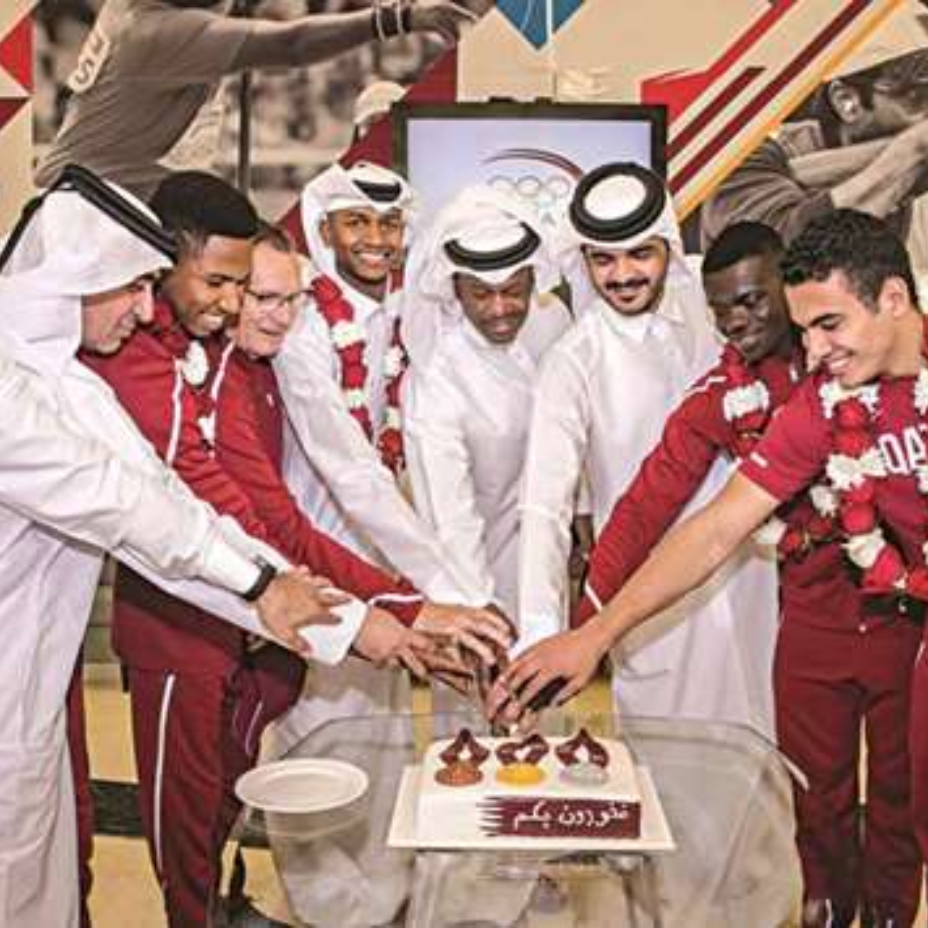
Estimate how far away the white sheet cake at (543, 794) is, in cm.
233.2
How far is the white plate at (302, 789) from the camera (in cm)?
251.6
